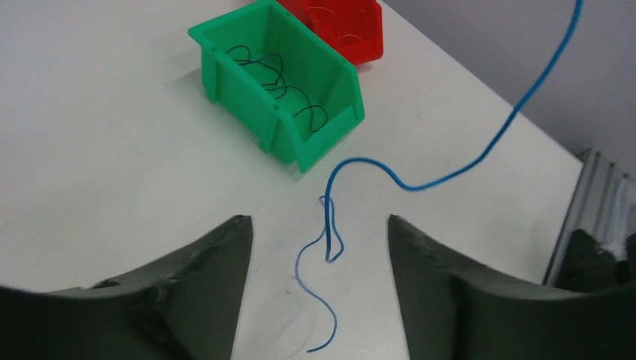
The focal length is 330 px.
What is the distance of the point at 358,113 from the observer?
0.39 m

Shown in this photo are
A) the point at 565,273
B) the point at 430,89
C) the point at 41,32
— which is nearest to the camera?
the point at 41,32

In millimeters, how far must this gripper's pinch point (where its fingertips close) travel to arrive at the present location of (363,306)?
208

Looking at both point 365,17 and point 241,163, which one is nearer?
point 241,163

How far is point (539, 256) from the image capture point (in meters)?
0.42

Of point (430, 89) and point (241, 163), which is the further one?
point (430, 89)

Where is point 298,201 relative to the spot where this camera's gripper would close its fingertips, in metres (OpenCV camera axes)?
(-0.025, 0.001, 0.206)

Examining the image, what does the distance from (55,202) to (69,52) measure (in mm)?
180

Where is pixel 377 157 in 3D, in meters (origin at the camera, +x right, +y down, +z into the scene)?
(0.070, -0.034, 0.416)

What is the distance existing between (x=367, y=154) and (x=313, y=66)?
0.12 m

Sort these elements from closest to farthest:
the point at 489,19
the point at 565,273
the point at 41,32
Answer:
the point at 41,32 < the point at 565,273 < the point at 489,19

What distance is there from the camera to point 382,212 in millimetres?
381

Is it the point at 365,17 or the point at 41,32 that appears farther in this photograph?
the point at 365,17

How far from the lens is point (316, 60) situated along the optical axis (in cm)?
38.4

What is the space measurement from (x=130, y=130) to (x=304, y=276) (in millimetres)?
234

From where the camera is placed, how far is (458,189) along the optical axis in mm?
432

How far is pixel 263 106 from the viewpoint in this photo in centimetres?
32.2

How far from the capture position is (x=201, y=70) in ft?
1.30

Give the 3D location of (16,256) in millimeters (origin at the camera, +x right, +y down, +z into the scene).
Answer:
(-246, 59, 259)

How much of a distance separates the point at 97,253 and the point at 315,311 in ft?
0.65

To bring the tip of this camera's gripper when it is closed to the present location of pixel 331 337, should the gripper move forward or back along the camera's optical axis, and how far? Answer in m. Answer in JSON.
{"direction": "forward", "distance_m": 0.153}

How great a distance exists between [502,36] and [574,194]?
29.3 cm

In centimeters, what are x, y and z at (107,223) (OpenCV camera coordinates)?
(-19.2, 3.6, 28.9)

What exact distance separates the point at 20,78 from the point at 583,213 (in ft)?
2.42

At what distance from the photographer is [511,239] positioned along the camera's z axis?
16.58 inches

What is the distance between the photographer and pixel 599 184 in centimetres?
53.6

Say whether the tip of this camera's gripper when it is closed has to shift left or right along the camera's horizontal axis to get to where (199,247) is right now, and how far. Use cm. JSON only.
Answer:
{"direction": "left", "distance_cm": 3.8}
